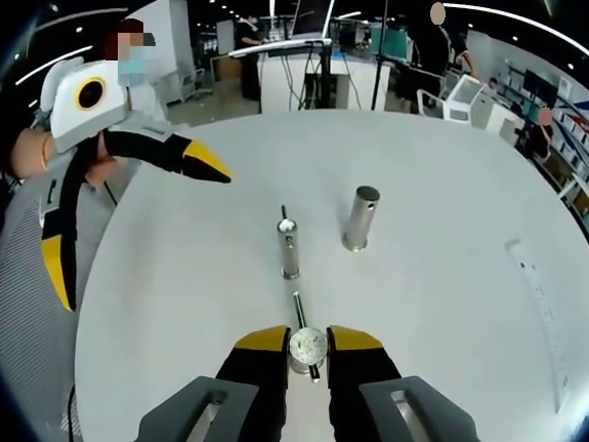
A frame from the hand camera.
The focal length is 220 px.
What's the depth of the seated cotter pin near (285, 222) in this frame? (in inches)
5.8 inches

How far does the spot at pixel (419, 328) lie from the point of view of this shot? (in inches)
5.7 inches

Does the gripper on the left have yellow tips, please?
Yes, it does.

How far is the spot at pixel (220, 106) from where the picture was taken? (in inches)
106.3 inches

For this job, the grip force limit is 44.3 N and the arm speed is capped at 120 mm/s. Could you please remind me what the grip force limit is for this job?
44.3 N

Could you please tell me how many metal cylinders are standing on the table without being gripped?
Two metal cylinders are standing on the table ungripped.

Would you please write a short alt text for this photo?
A black and yellow gripper holds a metal part over a white table, with another gripper at the left and a workspace behind.

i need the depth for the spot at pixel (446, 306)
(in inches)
6.1 inches

